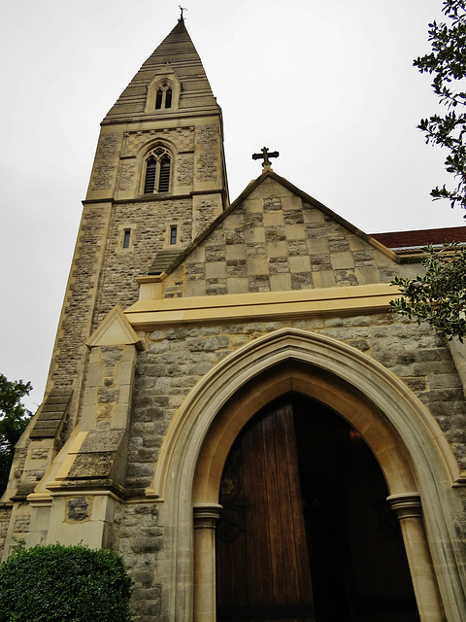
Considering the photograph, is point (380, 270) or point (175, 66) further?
point (175, 66)

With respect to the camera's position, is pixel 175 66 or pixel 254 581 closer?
pixel 254 581

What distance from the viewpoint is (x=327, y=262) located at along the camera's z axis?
20.1 feet

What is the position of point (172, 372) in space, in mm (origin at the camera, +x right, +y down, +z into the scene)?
(-769, 781, 5355)

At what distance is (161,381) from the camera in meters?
5.31

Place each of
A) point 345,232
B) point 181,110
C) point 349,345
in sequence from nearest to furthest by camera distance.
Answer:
1. point 349,345
2. point 345,232
3. point 181,110

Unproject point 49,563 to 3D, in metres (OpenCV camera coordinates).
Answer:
(-1.50, 2.06, 3.46)

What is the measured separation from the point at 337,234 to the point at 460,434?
10.3 feet

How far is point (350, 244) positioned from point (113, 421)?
407 centimetres

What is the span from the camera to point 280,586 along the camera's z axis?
472cm

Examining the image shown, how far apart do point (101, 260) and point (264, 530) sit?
1324 centimetres

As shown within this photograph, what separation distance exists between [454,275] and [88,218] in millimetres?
16212

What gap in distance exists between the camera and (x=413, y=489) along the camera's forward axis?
472cm

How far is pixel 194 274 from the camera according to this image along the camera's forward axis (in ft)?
20.4

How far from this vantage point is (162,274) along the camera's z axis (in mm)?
6188

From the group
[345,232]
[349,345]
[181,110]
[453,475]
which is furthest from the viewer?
[181,110]

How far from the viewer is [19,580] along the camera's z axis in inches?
133

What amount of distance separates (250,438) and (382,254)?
3200 millimetres

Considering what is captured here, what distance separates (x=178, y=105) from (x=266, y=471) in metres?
21.6

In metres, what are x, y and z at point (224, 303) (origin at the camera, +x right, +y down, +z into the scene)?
(-0.11, -0.10, 5.77)

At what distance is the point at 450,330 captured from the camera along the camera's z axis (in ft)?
12.5

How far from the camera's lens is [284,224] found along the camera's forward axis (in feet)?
21.3
